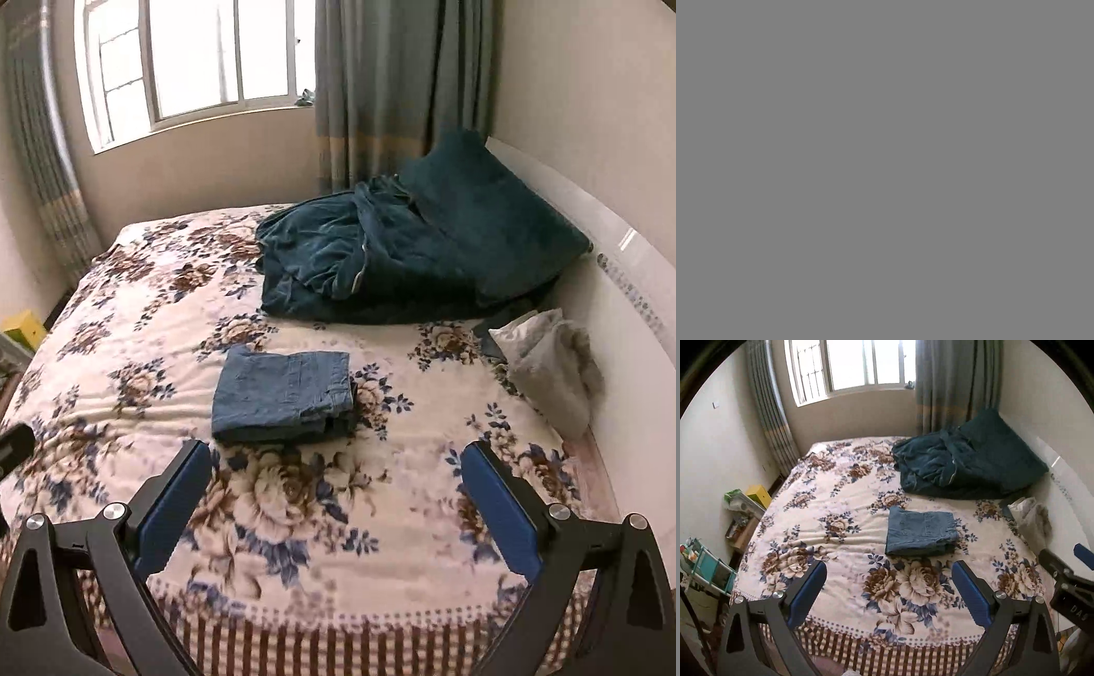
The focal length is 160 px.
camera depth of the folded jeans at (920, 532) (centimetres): 63.6
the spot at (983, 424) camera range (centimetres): 87.3
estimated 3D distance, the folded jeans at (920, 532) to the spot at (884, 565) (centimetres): 19.5
